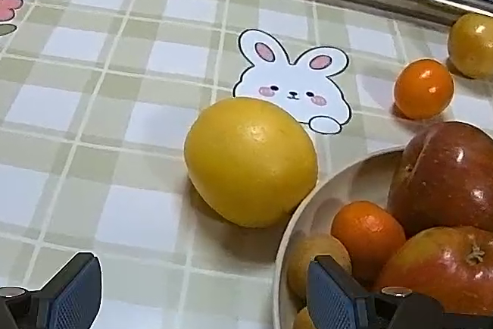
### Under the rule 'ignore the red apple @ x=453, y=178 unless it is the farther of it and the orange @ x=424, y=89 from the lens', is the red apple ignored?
Yes

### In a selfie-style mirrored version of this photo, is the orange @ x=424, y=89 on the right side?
No

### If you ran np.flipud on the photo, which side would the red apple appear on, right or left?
Right

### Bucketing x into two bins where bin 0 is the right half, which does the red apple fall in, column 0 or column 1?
Column 0

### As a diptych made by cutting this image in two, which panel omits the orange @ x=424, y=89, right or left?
Left

